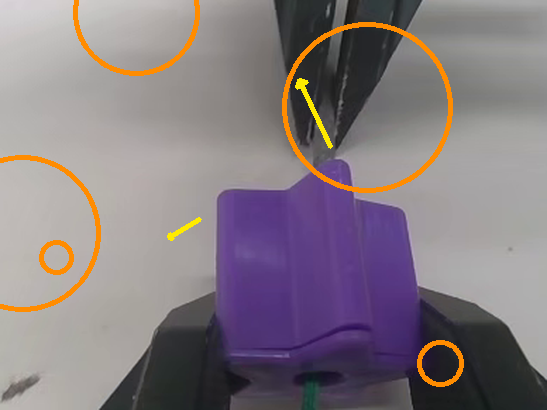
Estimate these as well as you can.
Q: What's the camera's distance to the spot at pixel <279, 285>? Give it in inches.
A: 3.3 inches, roughly.
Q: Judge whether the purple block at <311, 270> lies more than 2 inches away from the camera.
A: yes
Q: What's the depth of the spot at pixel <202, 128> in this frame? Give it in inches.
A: It's roughly 5.2 inches from the lens.
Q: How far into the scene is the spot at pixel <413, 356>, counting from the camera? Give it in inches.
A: It's roughly 3.1 inches from the lens.
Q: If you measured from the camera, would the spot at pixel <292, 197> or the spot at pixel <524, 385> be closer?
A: That's the spot at pixel <524, 385>.
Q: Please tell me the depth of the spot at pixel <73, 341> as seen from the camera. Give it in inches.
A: The camera is 4.0 inches from the spot at pixel <73, 341>.
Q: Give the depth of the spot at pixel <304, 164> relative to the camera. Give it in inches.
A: 4.9 inches or so.
